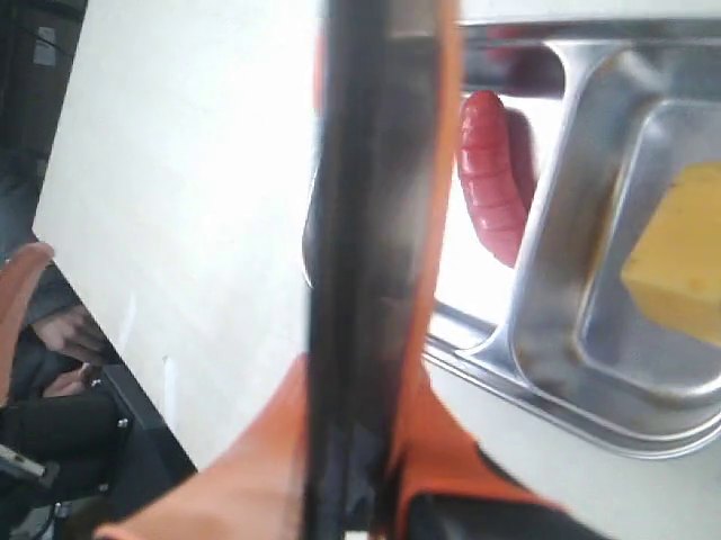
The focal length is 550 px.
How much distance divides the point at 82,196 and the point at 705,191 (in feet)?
2.366

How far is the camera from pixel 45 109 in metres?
1.632

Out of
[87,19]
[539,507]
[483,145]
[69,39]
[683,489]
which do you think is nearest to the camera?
[539,507]

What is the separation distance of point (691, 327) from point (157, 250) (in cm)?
48.9

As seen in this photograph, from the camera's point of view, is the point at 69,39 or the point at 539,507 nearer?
the point at 539,507

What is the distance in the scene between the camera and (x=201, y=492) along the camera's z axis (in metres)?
0.068

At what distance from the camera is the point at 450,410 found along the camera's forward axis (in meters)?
0.309

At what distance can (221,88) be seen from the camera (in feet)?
1.679

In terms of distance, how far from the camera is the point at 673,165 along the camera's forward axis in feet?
0.798

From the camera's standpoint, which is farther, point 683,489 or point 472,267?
point 472,267

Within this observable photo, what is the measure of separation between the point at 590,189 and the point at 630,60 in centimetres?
5.7

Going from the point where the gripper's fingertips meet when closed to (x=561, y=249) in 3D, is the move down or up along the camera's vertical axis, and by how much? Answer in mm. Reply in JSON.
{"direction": "up", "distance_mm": 37}

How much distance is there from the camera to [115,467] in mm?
540

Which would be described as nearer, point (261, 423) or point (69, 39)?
point (261, 423)

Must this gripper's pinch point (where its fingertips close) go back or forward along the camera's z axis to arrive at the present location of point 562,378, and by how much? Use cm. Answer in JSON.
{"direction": "forward", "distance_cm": 12.8}

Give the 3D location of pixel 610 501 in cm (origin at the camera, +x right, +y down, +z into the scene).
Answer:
(10.8, 10.5, 24.9)

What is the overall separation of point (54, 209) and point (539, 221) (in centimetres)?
76.7

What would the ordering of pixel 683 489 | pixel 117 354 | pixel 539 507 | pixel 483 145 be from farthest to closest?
pixel 117 354
pixel 483 145
pixel 683 489
pixel 539 507

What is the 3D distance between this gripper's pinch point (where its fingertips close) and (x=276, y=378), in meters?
0.313

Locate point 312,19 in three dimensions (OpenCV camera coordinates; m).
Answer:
(-0.039, -0.186, 0.426)

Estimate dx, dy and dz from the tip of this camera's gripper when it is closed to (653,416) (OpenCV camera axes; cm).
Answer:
(11.9, 3.1, 11.1)

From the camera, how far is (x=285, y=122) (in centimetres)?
44.1

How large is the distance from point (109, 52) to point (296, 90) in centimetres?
40.9

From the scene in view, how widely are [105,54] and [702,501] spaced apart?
2.542ft

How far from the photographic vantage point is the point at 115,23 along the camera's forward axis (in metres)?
0.706

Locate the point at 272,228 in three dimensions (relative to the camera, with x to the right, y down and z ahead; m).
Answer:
(-0.073, -0.025, 0.441)

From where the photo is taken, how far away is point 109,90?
2.289ft
